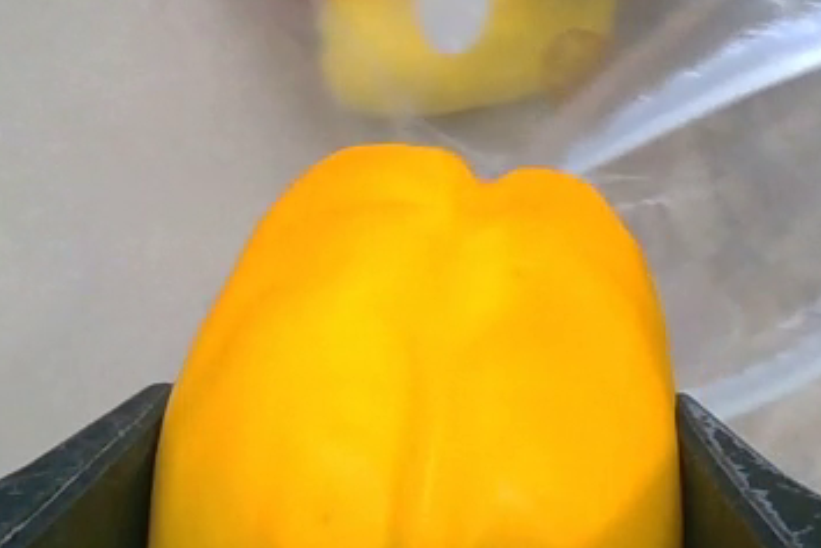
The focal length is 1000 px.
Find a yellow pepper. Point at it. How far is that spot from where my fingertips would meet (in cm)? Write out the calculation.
Where the fingertips would meet: pixel (424, 409), depth ≈ 14.8 cm
Yellow pepper: pixel (416, 528), depth ≈ 10.5 cm
Ahead = object depth - fingertip depth = 10.5 - 14.8 = -4.3 cm
Right of the fingertips ≈ 0.1 cm
Down from the fingertips ≈ 0.5 cm
Total distance = √(ahead² + right² + down²) = √((-4.3)² + 0.1² + 0.5²) = 4.3 cm
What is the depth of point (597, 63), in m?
0.227
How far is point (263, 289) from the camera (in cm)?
12.6
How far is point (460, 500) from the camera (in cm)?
10.6
